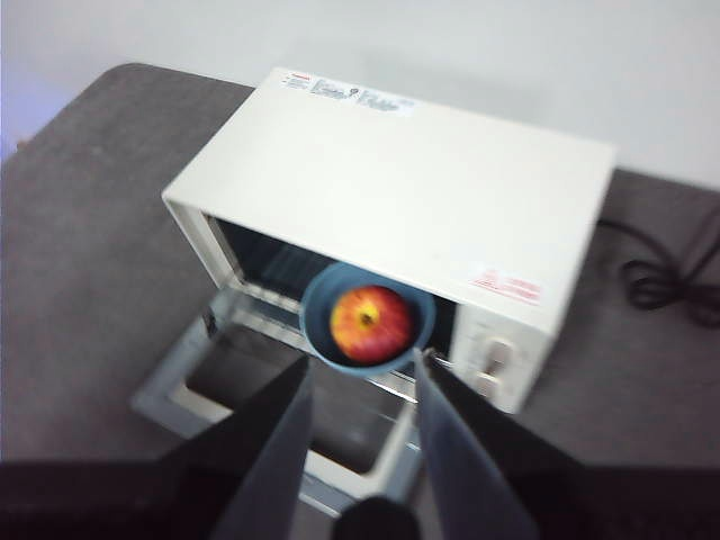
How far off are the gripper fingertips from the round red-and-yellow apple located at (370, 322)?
approximately 308 millimeters
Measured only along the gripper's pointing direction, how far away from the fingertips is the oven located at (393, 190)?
approximately 320 millimeters
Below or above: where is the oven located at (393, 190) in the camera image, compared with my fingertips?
above
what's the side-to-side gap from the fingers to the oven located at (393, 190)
22 millimeters to the right
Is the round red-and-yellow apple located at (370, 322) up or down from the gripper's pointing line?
down
